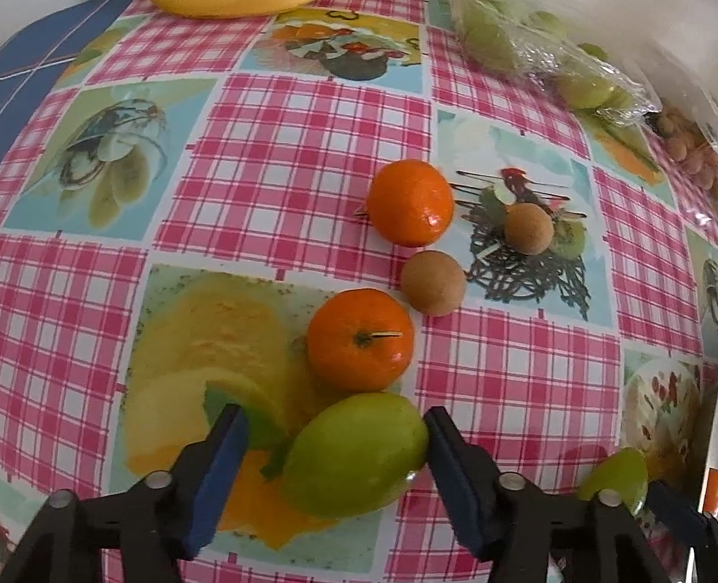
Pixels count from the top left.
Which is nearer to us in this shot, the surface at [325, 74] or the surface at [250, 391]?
the surface at [250, 391]
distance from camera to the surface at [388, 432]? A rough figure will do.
10 cm
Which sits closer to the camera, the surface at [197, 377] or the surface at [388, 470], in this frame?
the surface at [388, 470]
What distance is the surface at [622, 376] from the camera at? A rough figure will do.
16 cm
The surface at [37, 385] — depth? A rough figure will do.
11 cm
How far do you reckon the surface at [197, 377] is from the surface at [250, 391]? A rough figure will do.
2 cm
